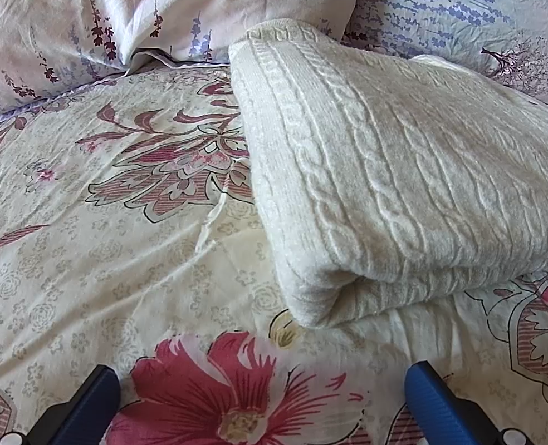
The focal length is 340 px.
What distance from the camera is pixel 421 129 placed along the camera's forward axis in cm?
11.9

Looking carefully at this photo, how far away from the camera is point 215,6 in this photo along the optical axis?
23.9 cm

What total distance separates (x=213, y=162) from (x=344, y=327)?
0.366ft

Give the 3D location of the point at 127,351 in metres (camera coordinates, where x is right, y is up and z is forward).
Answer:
(-0.050, -0.043, 0.103)

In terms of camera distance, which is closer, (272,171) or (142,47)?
(272,171)

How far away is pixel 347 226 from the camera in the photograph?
97 mm

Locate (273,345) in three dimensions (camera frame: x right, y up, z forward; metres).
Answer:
(0.000, -0.041, 0.108)

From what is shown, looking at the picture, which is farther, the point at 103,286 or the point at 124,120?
the point at 124,120

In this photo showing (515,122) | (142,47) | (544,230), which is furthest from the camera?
(142,47)

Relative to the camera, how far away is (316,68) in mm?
144

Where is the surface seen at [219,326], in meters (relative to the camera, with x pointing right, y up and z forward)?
(-0.019, -0.035, 0.111)

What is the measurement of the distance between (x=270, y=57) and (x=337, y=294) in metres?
0.127

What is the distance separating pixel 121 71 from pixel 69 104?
0.059 meters

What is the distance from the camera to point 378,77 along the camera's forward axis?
147 mm

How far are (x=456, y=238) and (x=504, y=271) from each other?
45mm

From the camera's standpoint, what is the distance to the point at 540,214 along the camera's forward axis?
10.5cm

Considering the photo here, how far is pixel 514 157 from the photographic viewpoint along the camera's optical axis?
129 mm

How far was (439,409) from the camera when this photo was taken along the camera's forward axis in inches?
2.98

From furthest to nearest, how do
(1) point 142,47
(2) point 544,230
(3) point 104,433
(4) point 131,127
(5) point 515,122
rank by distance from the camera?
(1) point 142,47 → (4) point 131,127 → (5) point 515,122 → (2) point 544,230 → (3) point 104,433

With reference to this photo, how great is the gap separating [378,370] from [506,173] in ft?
0.300

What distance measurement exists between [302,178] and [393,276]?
4.2 cm

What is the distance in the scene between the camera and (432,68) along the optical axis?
0.193 m

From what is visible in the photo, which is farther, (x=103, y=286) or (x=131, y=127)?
(x=131, y=127)
